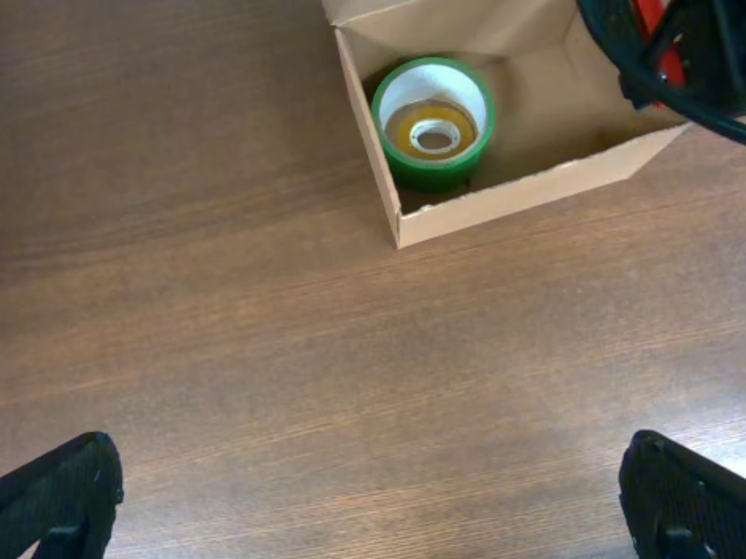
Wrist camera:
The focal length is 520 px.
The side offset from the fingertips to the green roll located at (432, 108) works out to 1.8 inches to the right.
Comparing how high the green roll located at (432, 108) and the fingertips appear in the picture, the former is higher.
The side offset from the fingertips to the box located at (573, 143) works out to 6.3 inches to the right.
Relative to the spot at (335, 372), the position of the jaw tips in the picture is lower.
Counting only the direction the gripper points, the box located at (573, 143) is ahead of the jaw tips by 13.9 inches.
